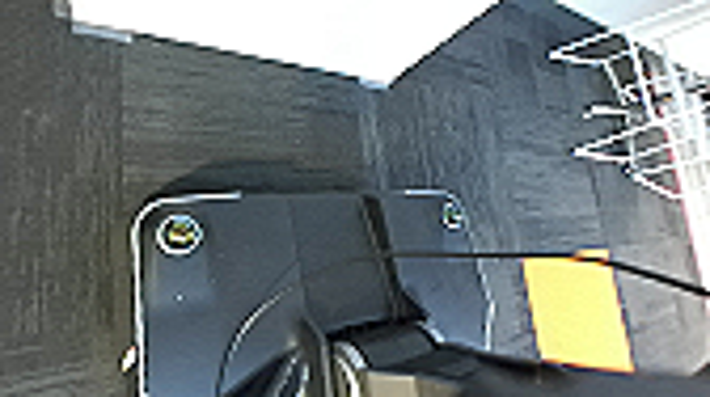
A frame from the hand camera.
Identify the one closer to the camera: the point at column 90, row 27 or the point at column 314, row 65. Answer in a sentence.
I'd say the point at column 90, row 27.
What depth would a depth sensor at the camera report for the point at column 420, row 373? Answer in a sentence.
I'd say 17.6 inches.
distance the point at column 593, row 238 and the point at column 420, row 373
Tell me briefly.
~62.1 inches
Could you estimate how far the point at column 669, row 187 is from the camera? Tell me briefly.
Close to 88.9 inches.
Estimate depth: the point at column 526, row 57. Tell me briefly.
Around 65.5 inches.
I want to know how far the point at column 323, row 95 is from the camera. Tell me briefly.
Somewhere near 40.7 inches.
Tell me the distance between the camera and the point at column 593, row 238. Tell me briefly.
Maybe 65.7 inches.
